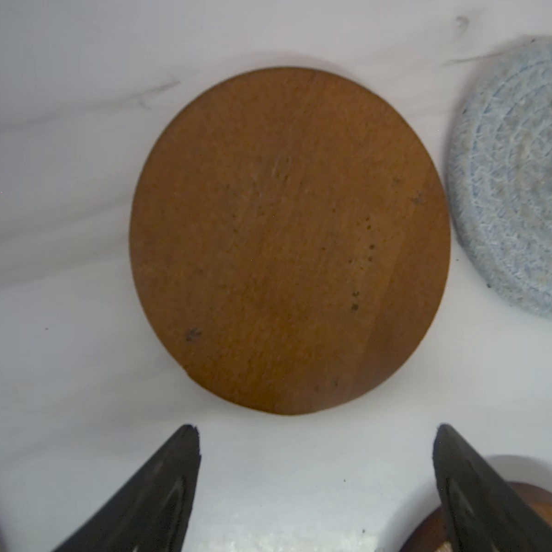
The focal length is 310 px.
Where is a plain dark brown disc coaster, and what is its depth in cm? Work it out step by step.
Pixel: (291, 225)
Edges: (134, 279), (444, 199)
Size in pixels = sqrt((444 - 134)**2 + (279 - 199)**2) = 320 px
Actual size ~ 10.4 cm
Distance from the camera = focal length * actual size / size in pixels = 310 * 10.4 / 320 = 10.1 cm
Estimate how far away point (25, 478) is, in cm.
9.7
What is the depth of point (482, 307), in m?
0.125
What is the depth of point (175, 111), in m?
0.106
